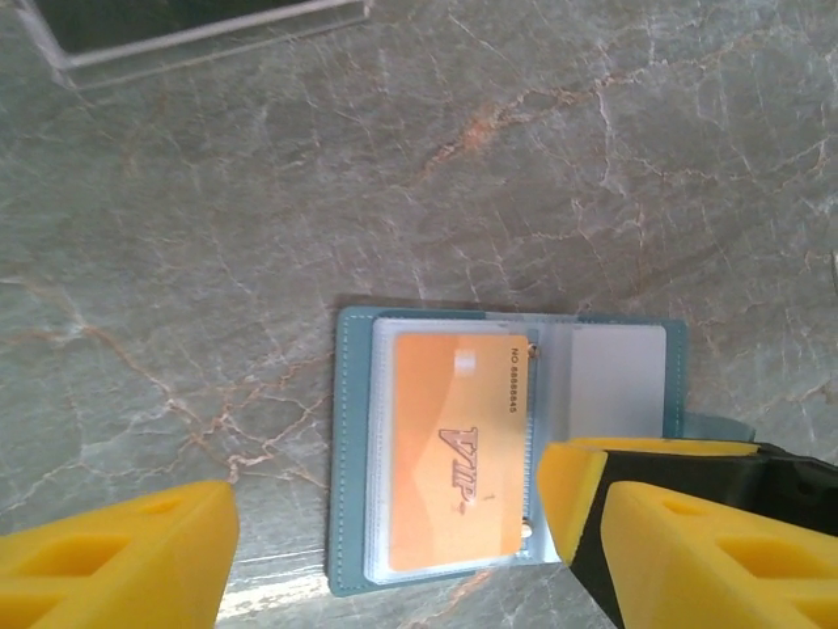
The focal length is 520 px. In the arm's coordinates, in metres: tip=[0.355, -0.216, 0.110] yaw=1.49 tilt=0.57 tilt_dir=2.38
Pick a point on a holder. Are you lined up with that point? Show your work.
Holder: pixel (351, 446)
Spot straight below the gripper: (321, 409)
Offset right in the image ≈ 0.009 m
Offset up in the image ≈ -0.013 m
Image right, in the arm's axes = (cos(yaw), sin(yaw)) = (cos(1.49), sin(1.49)) = (0.081, 0.997)
Image up, in the arm's axes = (-sin(yaw), cos(yaw)) = (-0.997, 0.081)
Move = offset right * image right + offset up * image up = 0.009 * (0.081, 0.997) + (-0.013) * (-0.997, 0.081) = (0.014, 0.008) m
New position = tip + move = (0.355, -0.216) + (0.014, 0.008) = (0.369, -0.208) m
Length of the move = sqrt(0.014^2 + 0.008^2) = 0.016 m
Lined up (within 0.02 m)? 0.016 < 0.02, so yes
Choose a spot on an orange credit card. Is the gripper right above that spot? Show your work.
Orange credit card: pixel (458, 446)
Spot straight below the gripper: (321, 409)
Offset right in the image ≈ 0.048 m
Offset up in the image ≈ -0.016 m
Image right, in the arm's axes = (cos(yaw), sin(yaw)) = (cos(1.49), sin(1.49)) = (0.081, 0.997)
Image up, in the arm's axes = (-sin(yaw), cos(yaw)) = (-0.997, 0.081)
Move = offset right * image right + offset up * image up = 0.048 * (0.081, 0.997) + (-0.016) * (-0.997, 0.081) = (0.020, 0.047) m
New position = tip + move = (0.355, -0.216) + (0.020, 0.047) = (0.375, -0.169) m
Length of the move = sqrt(0.020^2 + 0.047^2) = 0.051 m
Lined up (within 0.02 m)? 0.051 >= 0.02, so no
